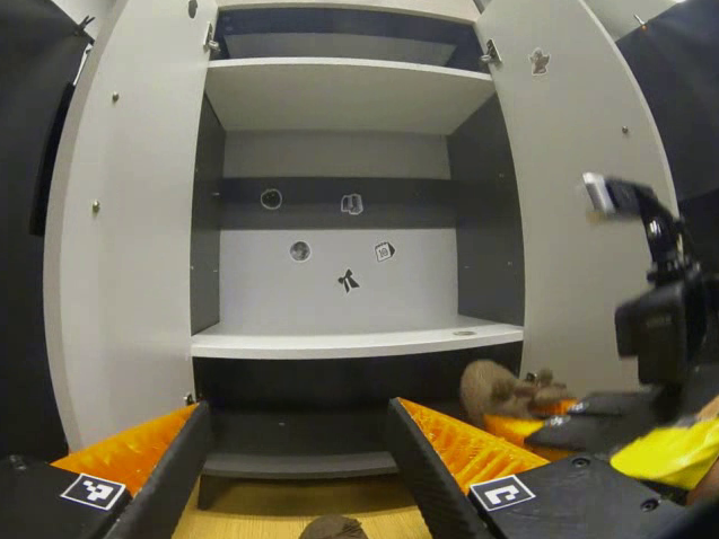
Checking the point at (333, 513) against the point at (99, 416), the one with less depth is the point at (99, 416).
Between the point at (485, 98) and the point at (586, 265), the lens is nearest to the point at (586, 265).
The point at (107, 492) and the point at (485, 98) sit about 71.0 centimeters from each other.
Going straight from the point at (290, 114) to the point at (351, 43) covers 21.1 centimeters.
